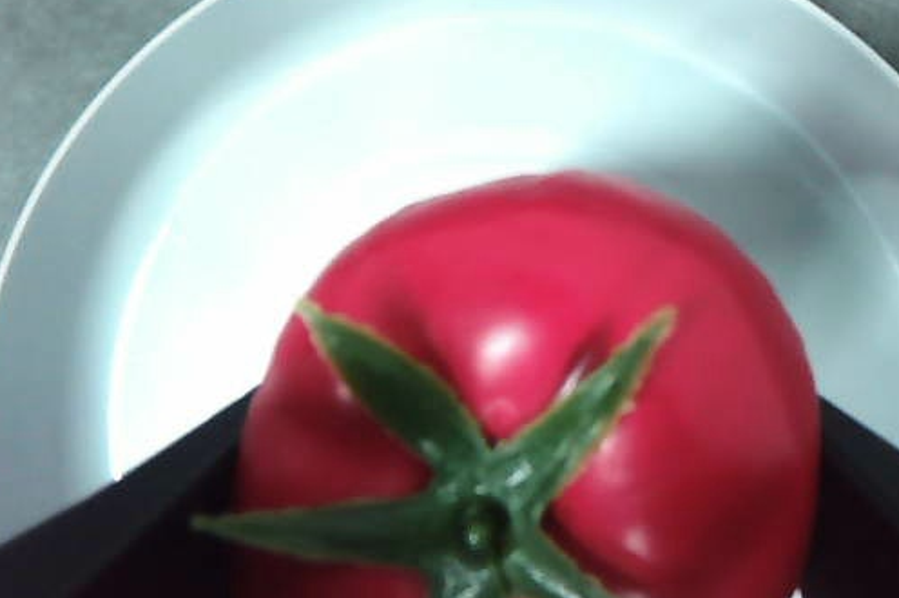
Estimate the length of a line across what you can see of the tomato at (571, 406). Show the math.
True size ~ 6.2 cm
Edge pixels: (252, 406), (816, 406)
Size in the image = 816 - 252 = 564 px
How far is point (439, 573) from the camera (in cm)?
7.1
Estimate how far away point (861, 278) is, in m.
0.15
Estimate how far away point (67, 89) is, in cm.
17.5
